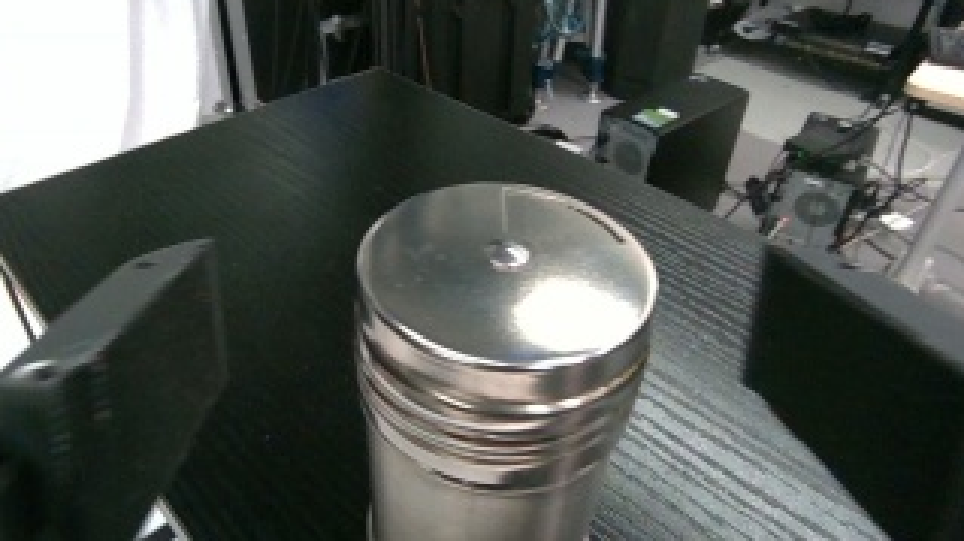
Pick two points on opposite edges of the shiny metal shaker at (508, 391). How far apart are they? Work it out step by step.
True size ≈ 3.6 cm
Opposite edges: (361, 391), (636, 391)
Size in the image = 636 - 361 = 275 px
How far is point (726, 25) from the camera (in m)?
2.81
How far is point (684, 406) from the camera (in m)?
0.17
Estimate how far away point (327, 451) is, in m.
0.16
